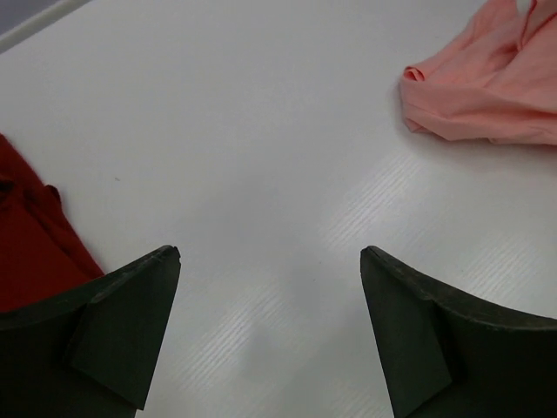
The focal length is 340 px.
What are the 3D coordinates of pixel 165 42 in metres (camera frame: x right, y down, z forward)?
(-0.142, -0.212, 0.418)

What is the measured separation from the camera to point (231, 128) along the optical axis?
373 mm

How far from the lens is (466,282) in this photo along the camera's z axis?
0.310 meters

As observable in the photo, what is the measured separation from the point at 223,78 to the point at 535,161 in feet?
1.147

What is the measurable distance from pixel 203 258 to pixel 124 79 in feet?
0.792

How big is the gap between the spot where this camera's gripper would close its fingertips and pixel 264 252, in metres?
0.177

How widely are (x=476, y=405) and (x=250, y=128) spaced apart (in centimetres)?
34.0

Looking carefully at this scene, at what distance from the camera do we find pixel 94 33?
426mm

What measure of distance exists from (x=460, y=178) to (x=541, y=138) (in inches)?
3.12

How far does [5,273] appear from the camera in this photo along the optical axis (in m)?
0.295

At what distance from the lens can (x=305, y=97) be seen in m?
0.383

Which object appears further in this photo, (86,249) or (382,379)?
(86,249)

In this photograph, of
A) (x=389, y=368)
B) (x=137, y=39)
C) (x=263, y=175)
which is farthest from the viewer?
(x=137, y=39)

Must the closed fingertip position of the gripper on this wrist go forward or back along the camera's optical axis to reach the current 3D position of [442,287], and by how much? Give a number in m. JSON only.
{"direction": "back", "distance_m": 0.056}

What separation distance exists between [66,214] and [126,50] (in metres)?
0.215

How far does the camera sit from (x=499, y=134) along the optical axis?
0.325 metres

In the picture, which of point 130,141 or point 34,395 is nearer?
point 34,395

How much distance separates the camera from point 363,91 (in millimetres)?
383

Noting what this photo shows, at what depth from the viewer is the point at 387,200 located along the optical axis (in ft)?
1.113

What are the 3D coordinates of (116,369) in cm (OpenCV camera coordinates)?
(-4.7, 4.4, 9.6)

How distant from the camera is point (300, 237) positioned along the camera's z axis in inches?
12.97

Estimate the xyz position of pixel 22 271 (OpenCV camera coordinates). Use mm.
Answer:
(-225, 50, 293)

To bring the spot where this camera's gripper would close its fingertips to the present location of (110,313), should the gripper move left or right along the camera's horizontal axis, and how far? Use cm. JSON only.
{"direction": "left", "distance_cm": 4.1}

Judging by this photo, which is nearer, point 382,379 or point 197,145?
point 382,379

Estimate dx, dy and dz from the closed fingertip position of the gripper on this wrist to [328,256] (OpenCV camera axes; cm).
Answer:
(5.1, 2.4, 17.3)

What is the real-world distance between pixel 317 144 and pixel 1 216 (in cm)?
31.3

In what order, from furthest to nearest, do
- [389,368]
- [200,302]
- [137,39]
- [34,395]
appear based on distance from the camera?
[137,39]
[200,302]
[389,368]
[34,395]
